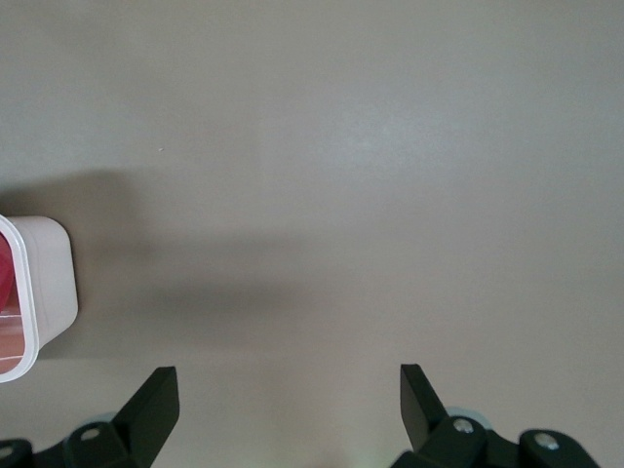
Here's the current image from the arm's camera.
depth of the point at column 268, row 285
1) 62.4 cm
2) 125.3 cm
1)
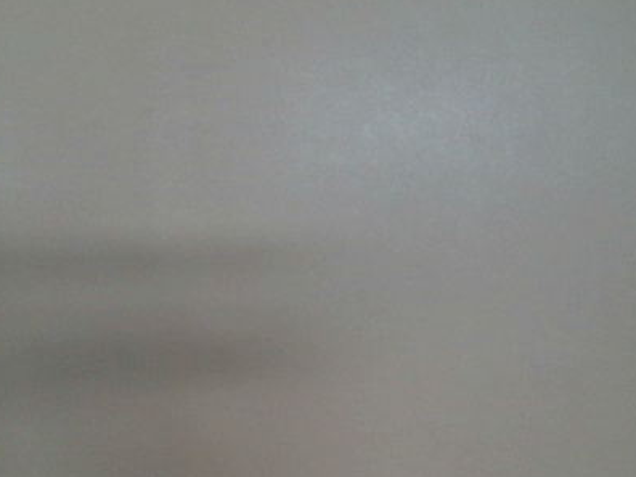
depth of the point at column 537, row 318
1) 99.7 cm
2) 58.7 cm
2)
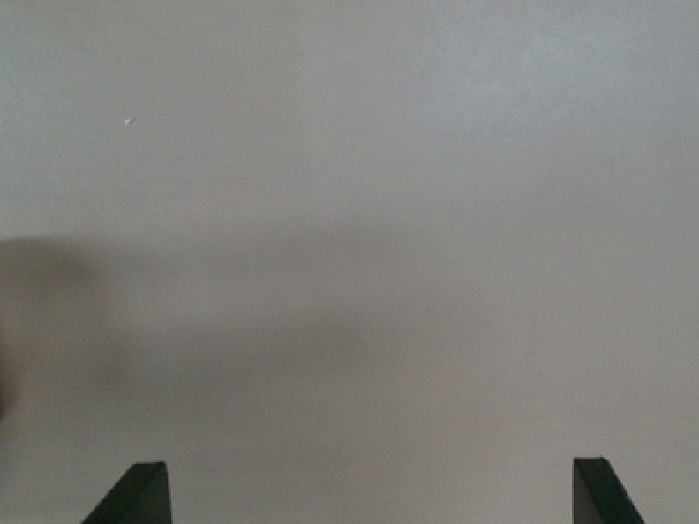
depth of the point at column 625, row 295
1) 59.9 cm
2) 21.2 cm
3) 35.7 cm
1)
